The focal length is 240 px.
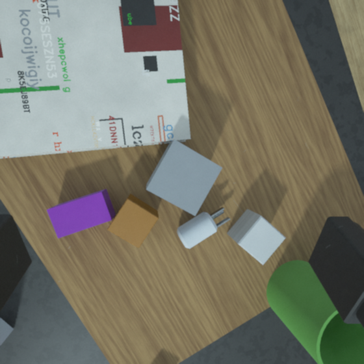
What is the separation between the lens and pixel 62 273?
0.25 metres

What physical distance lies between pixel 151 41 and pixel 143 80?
0.04 m

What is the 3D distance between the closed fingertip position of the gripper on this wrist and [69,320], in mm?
241

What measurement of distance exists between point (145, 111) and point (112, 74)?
43 millimetres

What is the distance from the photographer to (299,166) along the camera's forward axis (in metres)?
0.28

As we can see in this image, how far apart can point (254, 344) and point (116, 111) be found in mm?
308

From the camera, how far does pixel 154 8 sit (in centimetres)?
21.1

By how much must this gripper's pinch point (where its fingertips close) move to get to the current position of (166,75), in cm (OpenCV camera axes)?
(-1.1, -11.9, 12.8)

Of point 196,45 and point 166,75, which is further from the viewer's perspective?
point 196,45

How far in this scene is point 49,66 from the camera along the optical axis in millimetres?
204

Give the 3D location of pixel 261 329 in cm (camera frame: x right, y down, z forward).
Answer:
(9.6, 17.9, 29.0)

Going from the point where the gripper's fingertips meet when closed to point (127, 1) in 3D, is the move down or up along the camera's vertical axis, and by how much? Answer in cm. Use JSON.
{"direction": "up", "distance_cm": 17.8}

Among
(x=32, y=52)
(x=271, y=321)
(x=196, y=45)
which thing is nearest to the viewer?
(x=32, y=52)

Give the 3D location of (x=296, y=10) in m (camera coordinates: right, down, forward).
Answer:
(0.126, -0.188, 0.262)

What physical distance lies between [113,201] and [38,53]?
0.15m

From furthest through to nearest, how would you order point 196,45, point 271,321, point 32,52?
point 271,321 → point 196,45 → point 32,52

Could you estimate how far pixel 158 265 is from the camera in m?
0.27

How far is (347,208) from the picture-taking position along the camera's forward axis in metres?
0.29

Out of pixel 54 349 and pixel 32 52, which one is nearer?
pixel 32 52

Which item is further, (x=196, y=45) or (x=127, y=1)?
(x=196, y=45)

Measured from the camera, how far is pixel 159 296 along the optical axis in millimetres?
268

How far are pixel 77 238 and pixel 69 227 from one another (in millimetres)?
33

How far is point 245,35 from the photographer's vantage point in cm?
25.7

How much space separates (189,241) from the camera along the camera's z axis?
239 millimetres

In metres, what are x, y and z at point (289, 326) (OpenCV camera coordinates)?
(0.109, 0.146, 0.241)

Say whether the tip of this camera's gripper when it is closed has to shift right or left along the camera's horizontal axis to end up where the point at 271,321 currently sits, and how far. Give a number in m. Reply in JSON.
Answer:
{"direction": "right", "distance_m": 0.112}

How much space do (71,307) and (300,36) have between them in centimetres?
38.7
